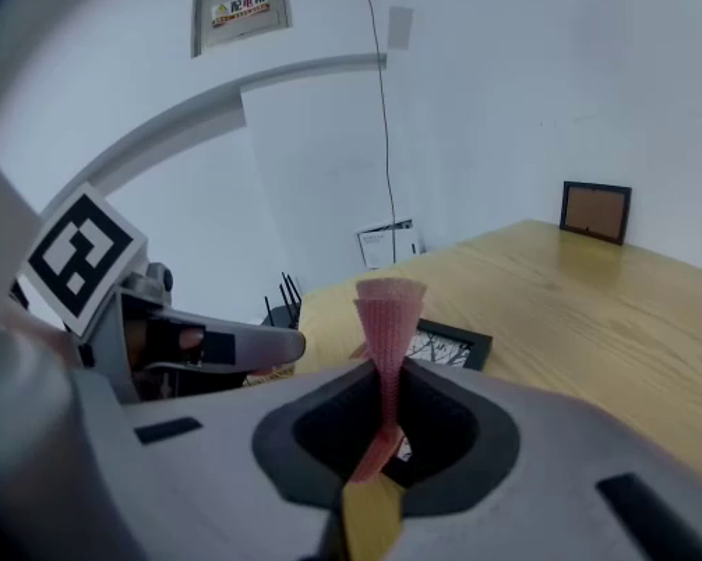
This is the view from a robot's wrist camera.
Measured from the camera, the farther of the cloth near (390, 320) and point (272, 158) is point (272, 158).
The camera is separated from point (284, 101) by 71.5 cm.
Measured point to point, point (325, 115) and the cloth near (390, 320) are 99.1 cm apart.
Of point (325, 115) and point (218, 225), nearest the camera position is point (325, 115).
